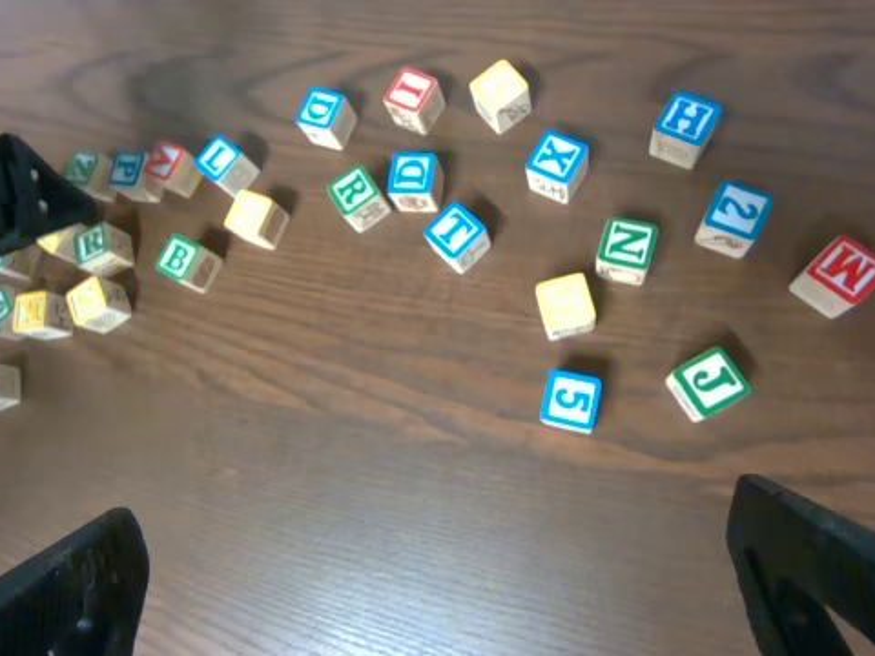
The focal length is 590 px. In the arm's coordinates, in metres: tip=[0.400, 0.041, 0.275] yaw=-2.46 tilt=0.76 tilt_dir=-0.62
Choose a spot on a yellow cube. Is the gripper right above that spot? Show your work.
Yellow cube: at (562, 292)
Spot straight below the gripper: (534, 514)
Error right in the picture ≈ 0.026 m
Error up in the picture ≈ 0.128 m
Picture right, in the arm's axes = (cos(yaw), sin(yaw)) = (cos(-2.46), sin(-2.46)) = (-0.777, -0.630)
Picture up, in the arm's axes = (-sin(yaw), cos(yaw)) = (0.630, -0.777)
Move = error right × picture right + error up × picture up = 0.026 × (-0.777, -0.630) + 0.128 × (0.630, -0.777) = (0.060, -0.116) m
New position = tip + move = (0.400, 0.041) + (0.060, -0.116) = (0.460, -0.075) m
Length of the move = √(0.060² + (-0.116)²) = 0.131 m
Lined up (within 0.02 m)? 0.131 ≥ 0.02, so no
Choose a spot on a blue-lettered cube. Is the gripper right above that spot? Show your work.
Blue-lettered cube: at (558, 163)
Spot straight below the gripper: (534, 514)
Error right in the picture ≈ 0.029 m
Error up in the picture ≈ 0.213 m
Picture right, in the arm's axes = (cos(yaw), sin(yaw)) = (cos(-2.46), sin(-2.46)) = (-0.777, -0.630)
Picture up, in the arm's axes = (-sin(yaw), cos(yaw)) = (0.630, -0.777)
Move = error right × picture right + error up × picture up = 0.029 × (-0.777, -0.630) + 0.213 × (0.630, -0.777) = (0.112, -0.184) m
New position = tip + move = (0.400, 0.041) + (0.112, -0.184) = (0.512, -0.143) m
Length of the move = √(0.112² + (-0.184)²) = 0.215 m
Lined up (within 0.02 m)? 0.215 ≥ 0.02, so no
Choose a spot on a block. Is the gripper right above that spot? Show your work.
Block: at (846, 272)
Spot straight below the gripper: (534, 514)
Error right in the picture ≈ 0.177 m
Error up in the picture ≈ 0.127 m
Picture right, in the arm's axes = (cos(yaw), sin(yaw)) = (cos(-2.46), sin(-2.46)) = (-0.777, -0.630)
Picture up, in the arm's axes = (-sin(yaw), cos(yaw)) = (0.630, -0.777)
Move = error right × picture right + error up × picture up = 0.177 × (-0.777, -0.630) + 0.127 × (0.630, -0.777) = (-0.058, -0.210) m
New position = tip + move = (0.400, 0.041) + (-0.058, -0.210) = (0.342, -0.169) m
Length of the move = √((-0.058)² + (-0.210)²) = 0.218 m
Lined up (within 0.02 m)? 0.218 ≥ 0.02, so no
